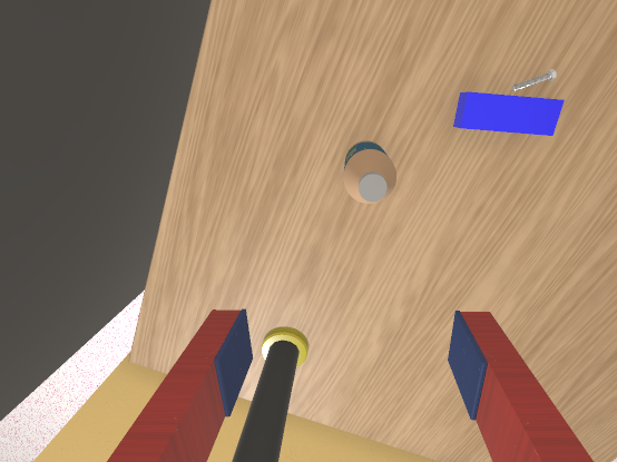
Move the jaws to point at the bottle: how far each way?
right by 2.4 cm / up by 1.2 cm
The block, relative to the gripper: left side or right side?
right
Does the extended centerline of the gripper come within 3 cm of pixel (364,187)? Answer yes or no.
yes
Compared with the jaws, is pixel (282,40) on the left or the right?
left
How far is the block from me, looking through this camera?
42.4 cm
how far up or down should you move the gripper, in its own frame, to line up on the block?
up by 6.5 cm
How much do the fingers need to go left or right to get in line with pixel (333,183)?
left by 2.6 cm
